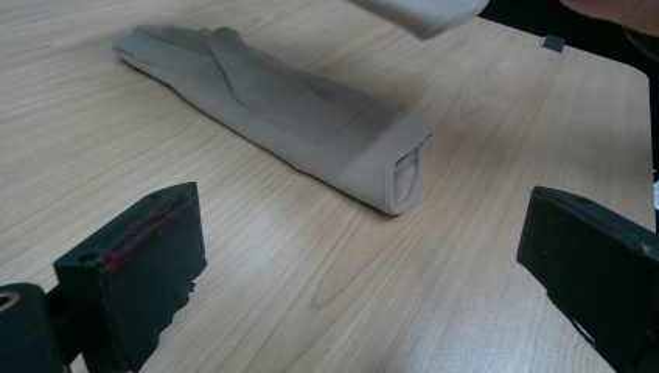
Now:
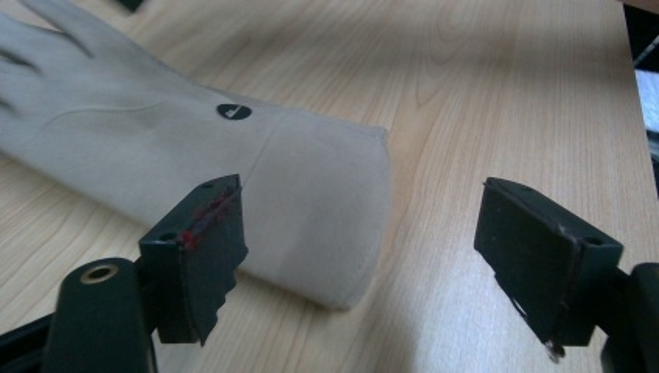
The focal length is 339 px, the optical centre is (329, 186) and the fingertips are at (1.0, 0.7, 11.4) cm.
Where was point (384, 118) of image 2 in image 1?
[434, 117]
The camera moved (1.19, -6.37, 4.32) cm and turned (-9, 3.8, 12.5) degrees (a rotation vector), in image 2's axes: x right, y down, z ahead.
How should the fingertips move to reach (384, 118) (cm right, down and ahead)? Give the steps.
Same point in image 1: (434, 117)
Lens distortion: small
Corrected for the turn = (434, 117) rotated by (9, -3.8, -12.5) degrees = (391, 41)
Shift in y = 41 − 118 = -77 px
Pixels from centre = 41 − 186 = -145 px
Depth = (focal length × move down − pixels from centre × move ahead) / shift = (339 × (-6.37) − (-145) × 4.32) / (-77) = (-2159.43 − (-626.4)) / (-77) = -1533.03 / (-77) = 19.9 cm
Right of the camera = (x − centre x) × depth / focal length = (384 − 329) × 19.9 / 339 = 3.2 cm
Down from the camera = (y − centre y) × depth / focal length = (118 − 186) × 19.9 / 339 = -4.0 cm
Offset = (right, down, depth) − fingertips = (3.2, -4.0, 19.9) − (1.0, 0.7, 11.4) = (2.2, -4.7, 8.5) cm
Between the fingers? no
